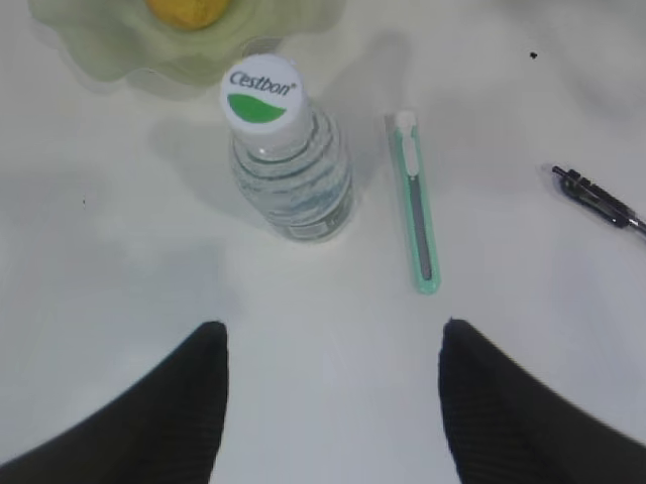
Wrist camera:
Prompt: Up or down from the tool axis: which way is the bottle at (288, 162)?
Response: up

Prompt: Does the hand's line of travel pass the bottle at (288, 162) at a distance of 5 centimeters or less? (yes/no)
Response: Yes.

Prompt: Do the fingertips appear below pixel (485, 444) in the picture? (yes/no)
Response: No.

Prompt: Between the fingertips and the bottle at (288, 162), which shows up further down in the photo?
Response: The fingertips.

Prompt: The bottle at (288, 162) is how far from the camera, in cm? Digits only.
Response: 20.5

